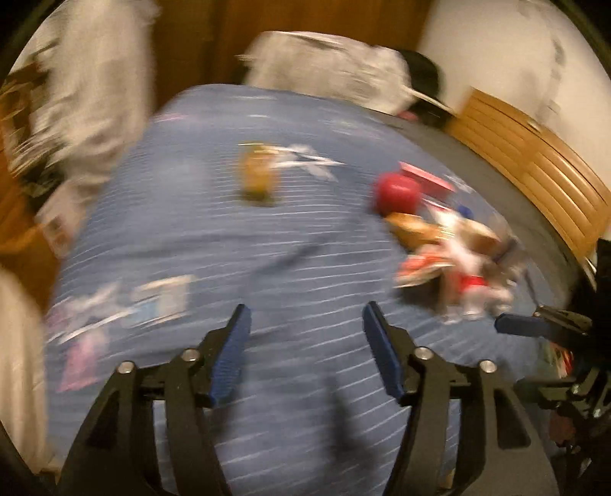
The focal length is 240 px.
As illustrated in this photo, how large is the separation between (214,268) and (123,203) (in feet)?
0.572

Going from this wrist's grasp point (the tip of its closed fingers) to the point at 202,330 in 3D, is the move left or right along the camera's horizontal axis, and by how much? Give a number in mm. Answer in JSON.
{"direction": "left", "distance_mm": 76}

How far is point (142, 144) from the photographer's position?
34.2 centimetres

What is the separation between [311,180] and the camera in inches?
14.33

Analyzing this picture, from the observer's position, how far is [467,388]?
5.8cm

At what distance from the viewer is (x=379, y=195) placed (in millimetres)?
325

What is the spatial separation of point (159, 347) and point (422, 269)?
0.245m

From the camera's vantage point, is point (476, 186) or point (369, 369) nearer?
point (369, 369)

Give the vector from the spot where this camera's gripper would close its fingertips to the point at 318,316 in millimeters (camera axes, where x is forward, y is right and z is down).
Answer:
(61, 9, 19)

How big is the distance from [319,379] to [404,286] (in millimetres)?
132

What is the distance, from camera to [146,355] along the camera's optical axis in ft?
0.395

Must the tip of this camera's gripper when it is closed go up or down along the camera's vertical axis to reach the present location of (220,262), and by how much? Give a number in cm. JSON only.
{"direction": "up", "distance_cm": 2.6}

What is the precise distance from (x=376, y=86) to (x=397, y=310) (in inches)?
67.22

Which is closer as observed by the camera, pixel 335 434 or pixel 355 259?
pixel 335 434

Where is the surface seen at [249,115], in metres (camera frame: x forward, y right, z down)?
(0.552, -0.161, -0.379)

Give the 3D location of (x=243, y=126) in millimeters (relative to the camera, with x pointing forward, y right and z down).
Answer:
(483, -155, -302)

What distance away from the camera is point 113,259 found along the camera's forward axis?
0.560 feet

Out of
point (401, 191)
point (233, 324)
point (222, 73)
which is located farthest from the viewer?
point (222, 73)

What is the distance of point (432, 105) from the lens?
1.318m

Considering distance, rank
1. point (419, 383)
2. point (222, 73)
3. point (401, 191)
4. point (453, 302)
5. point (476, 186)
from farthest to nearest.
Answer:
point (222, 73), point (476, 186), point (401, 191), point (453, 302), point (419, 383)

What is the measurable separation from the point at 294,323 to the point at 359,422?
94mm

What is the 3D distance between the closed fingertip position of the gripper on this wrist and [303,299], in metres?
0.070

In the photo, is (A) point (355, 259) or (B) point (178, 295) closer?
(B) point (178, 295)

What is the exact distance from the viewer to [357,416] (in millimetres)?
134

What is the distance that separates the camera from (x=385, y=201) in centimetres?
31.9

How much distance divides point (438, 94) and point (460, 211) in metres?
1.765

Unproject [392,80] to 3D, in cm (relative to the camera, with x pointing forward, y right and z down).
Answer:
(130.0, 62.4, -127.3)
